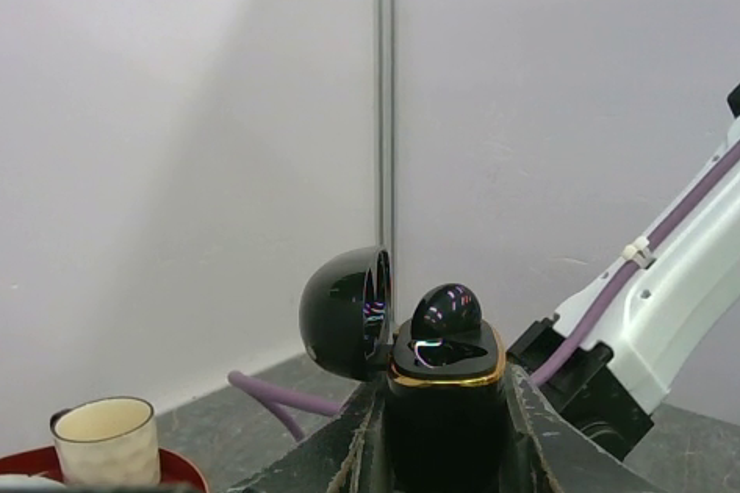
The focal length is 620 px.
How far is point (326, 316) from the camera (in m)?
0.12
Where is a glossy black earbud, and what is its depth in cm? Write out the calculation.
Position in the image: (446, 310)
Opposite edges: (414, 316), (480, 304)
Span in the image = sqrt((480 - 414)^2 + (316 - 304)^2) = 67 px
Actual span ≈ 1.5 cm
Depth = focal length * actual span / span in the image = 620 * 1.5 / 67 = 13.9 cm
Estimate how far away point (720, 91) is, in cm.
75.7
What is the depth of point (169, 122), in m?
0.75
